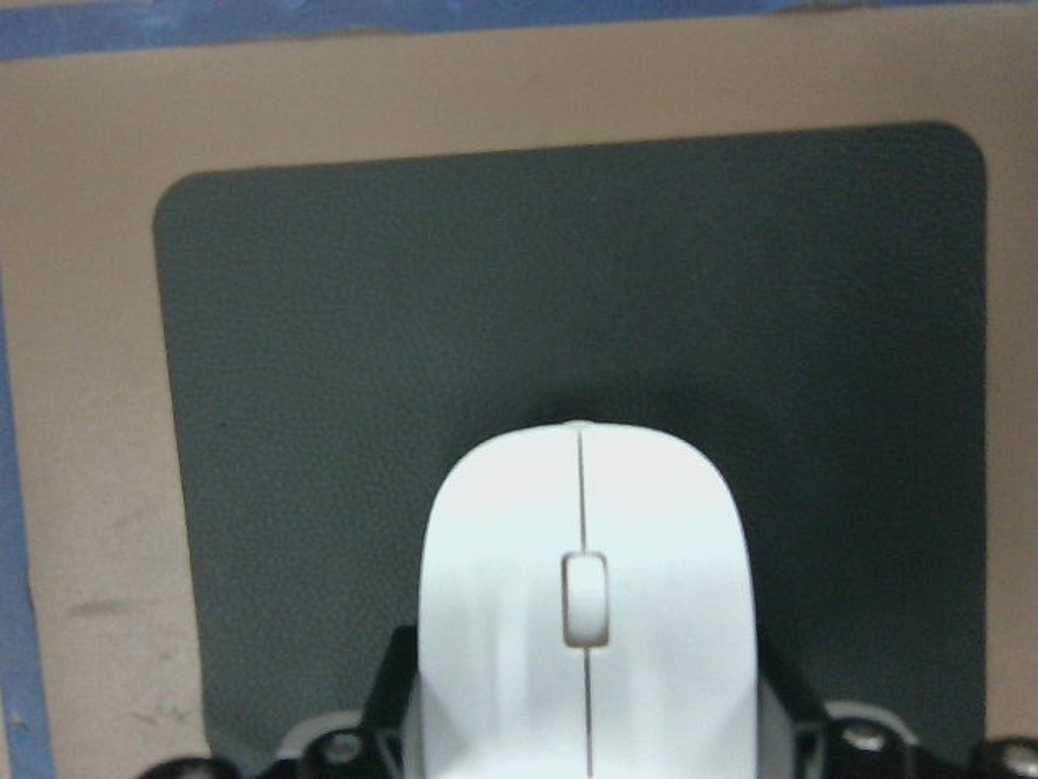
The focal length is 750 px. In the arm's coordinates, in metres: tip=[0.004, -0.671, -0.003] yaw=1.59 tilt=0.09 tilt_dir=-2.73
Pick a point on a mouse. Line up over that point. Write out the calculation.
Mouse: at (589, 625)
Where the gripper would land: (577, 661)
Error right in the picture ≈ 0.001 m
Error up in the picture ≈ 0.018 m
Picture right, in the arm's axes = (cos(yaw), sin(yaw)) = (cos(1.59), sin(1.59)) = (-0.019, 1.000)
Picture up, in the arm's axes = (-sin(yaw), cos(yaw)) = (-1.000, -0.019)
Move = error right × picture right + error up × picture up = 0.001 × (-0.019, 1.000) + 0.018 × (-1.000, -0.019) = (-0.018, 0.001) m
New position = tip + move = (0.004, -0.671) + (-0.018, 0.001) = (-0.014, -0.670) m
Length of the move = √((-0.018)² + 0.001²) = 0.018 m
Lined up to begin with (within 0.02 m)? 0.018 < 0.02, so yes
